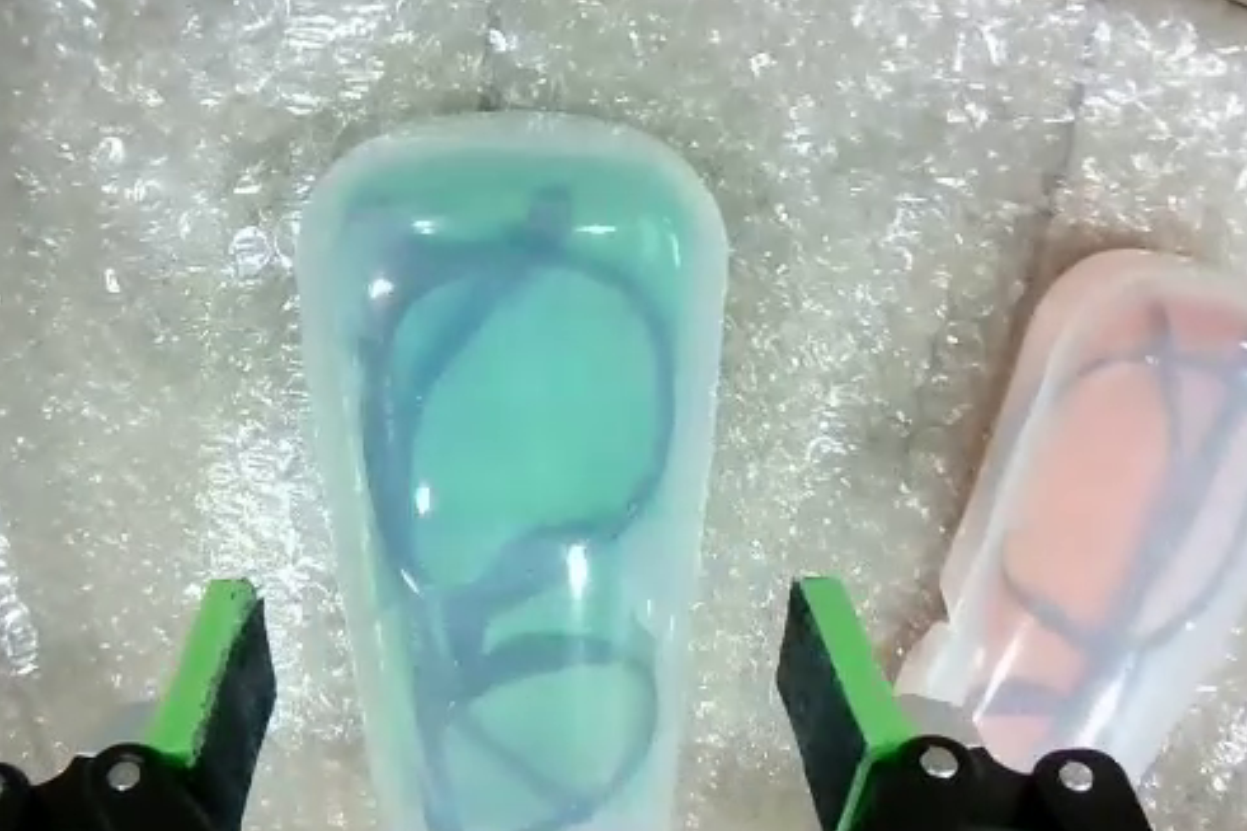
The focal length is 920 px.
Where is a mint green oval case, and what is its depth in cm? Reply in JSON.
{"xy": [511, 509], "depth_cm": 14.3}
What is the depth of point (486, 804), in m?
0.169
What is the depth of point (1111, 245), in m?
0.134
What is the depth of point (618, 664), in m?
0.158
